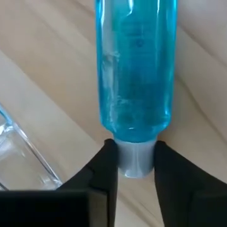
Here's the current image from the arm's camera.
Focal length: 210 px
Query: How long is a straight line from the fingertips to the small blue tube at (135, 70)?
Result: Close to 1.7 inches.
